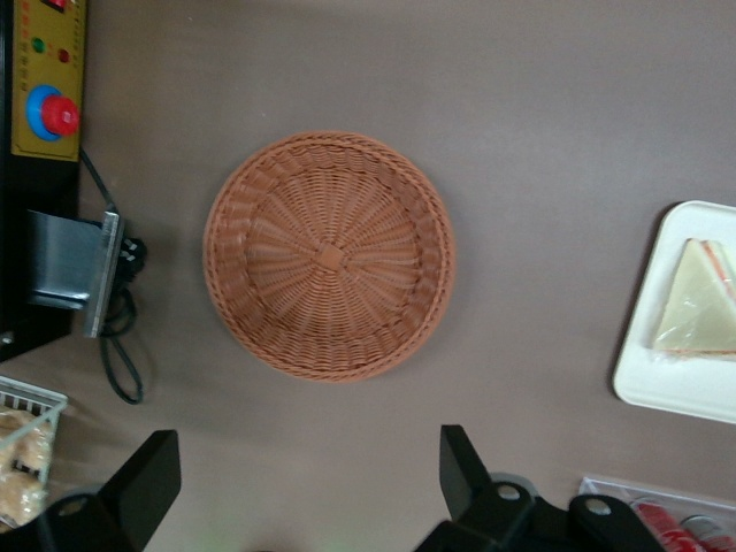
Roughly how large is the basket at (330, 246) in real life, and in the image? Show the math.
Real size ≈ 29.1 cm
Edge pixels: (329, 131), (329, 381)
Size in the image = 381 − 131 = 250 px
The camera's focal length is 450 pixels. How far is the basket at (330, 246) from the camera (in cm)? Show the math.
Distance = focal length × real size / size in the image = 450 × 29.1 / 250 = 52.4 cm
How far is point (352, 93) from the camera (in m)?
0.531
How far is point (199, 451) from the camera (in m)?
0.635
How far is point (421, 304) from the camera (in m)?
0.542
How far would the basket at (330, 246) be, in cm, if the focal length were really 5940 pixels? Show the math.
Distance = focal length × real size / size in the image = 5940 × 29.1 / 250 = 691.4 cm
